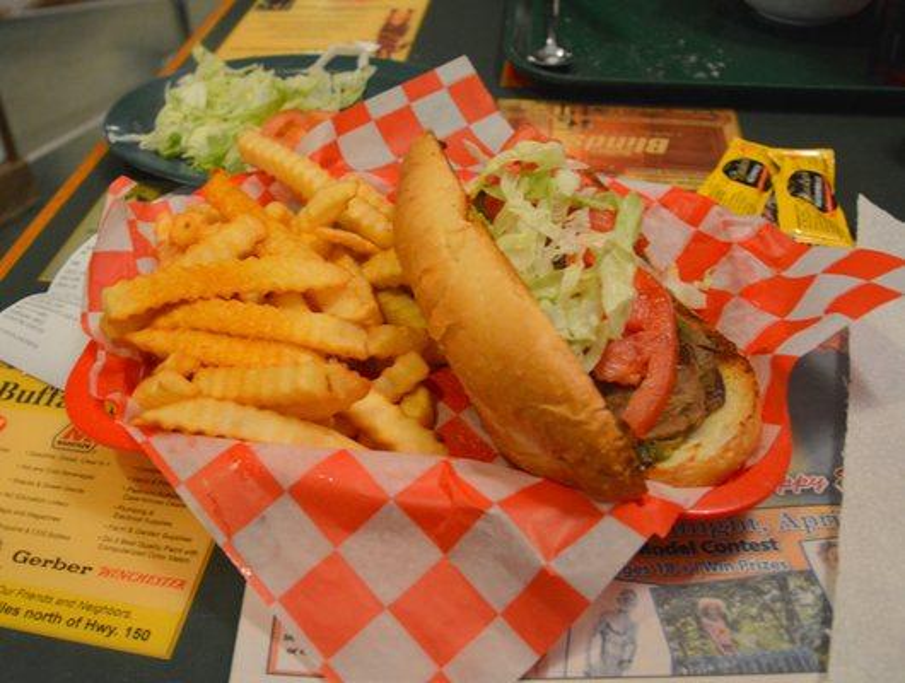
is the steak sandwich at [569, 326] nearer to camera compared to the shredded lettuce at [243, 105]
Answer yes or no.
yes
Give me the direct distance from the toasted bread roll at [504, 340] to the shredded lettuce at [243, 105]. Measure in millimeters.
281 mm
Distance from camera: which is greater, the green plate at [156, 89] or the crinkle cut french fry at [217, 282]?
the green plate
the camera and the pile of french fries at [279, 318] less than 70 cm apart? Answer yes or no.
yes
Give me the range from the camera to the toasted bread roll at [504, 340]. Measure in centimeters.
38.7 cm
